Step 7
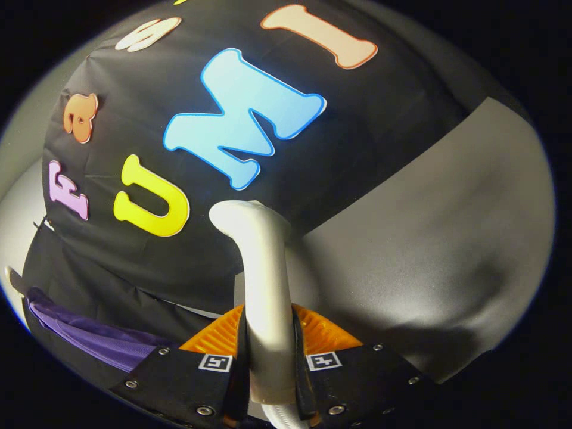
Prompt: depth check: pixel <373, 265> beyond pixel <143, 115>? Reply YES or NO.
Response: NO

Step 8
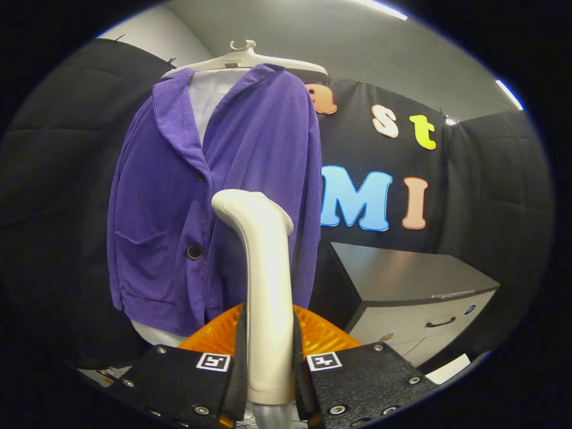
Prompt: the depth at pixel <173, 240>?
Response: 252 mm

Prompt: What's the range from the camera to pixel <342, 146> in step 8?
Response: 828 mm

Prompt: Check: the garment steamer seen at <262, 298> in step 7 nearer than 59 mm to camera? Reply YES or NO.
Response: NO

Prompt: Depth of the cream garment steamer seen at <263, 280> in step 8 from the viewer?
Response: 119 mm

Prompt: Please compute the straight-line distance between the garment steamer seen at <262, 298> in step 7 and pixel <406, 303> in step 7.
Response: 105 mm

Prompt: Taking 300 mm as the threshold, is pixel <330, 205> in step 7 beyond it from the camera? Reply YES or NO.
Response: YES

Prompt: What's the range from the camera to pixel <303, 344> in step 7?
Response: 76 mm

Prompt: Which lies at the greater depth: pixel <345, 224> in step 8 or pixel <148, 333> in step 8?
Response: pixel <345, 224> in step 8

